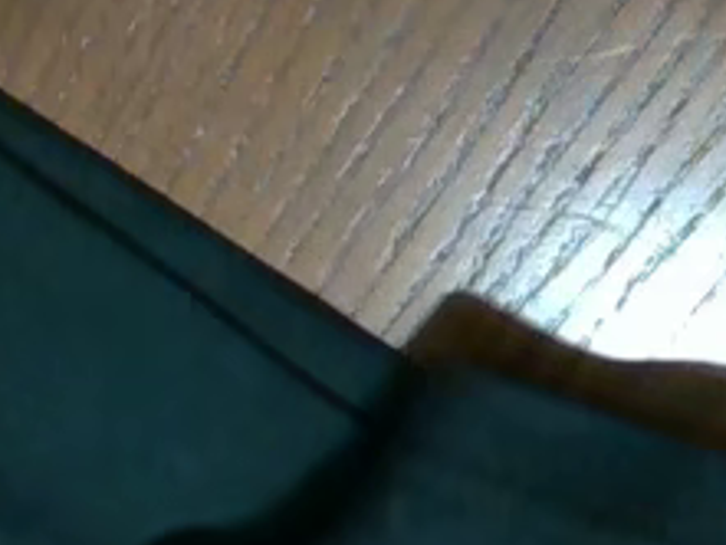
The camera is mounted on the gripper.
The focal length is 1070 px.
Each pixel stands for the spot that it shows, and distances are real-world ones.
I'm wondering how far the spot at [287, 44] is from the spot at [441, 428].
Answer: 0.059 metres
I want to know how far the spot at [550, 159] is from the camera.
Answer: 0.148 metres
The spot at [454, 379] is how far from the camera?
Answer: 0.157 metres
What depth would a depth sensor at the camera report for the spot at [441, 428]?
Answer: 0.157 metres
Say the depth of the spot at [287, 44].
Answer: 0.147 metres
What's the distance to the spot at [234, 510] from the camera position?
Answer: 0.177 metres
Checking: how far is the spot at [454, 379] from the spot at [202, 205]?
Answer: 0.045 metres
